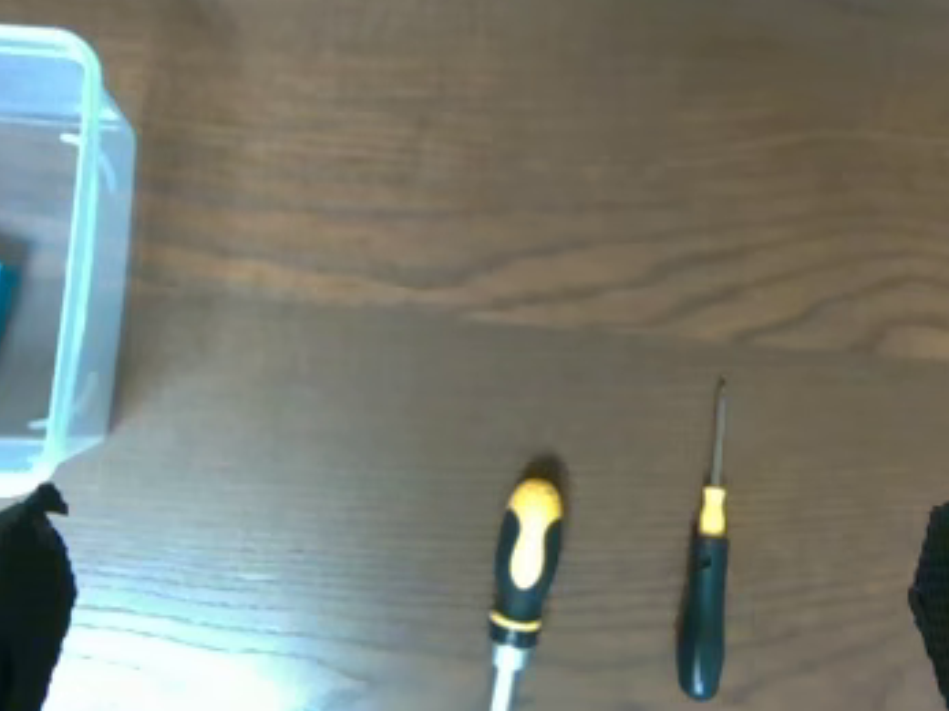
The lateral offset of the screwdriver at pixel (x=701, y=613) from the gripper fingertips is 10.4 cm right.
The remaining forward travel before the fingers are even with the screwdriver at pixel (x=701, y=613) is 24.6 cm.
